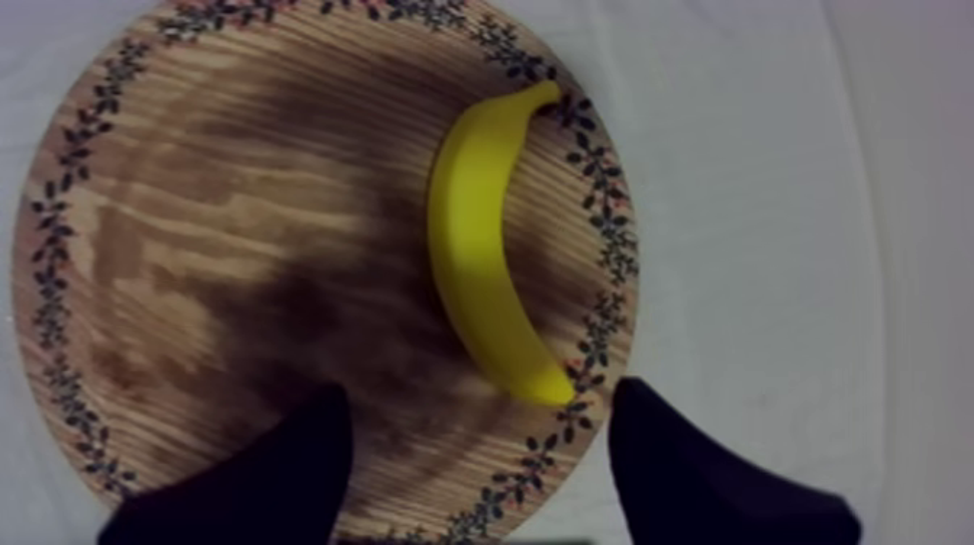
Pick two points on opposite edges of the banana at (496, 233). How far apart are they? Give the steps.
True size: about 12.5 cm
Edges: (490, 99), (504, 388)
Size in the image = sqrt((504 - 490)^2 + (388 - 99)^2) = 289 px
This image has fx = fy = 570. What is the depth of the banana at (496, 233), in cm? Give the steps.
Depth = focal length * true size / size in the image = 570 * 12.5 / 289 = 24.7 cm
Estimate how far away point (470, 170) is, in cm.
22.4
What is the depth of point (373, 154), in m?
0.241
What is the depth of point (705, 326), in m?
0.296
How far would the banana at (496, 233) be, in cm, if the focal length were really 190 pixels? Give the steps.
Depth = focal length * true size / size in the image = 190 * 12.5 / 289 = 8.2 cm
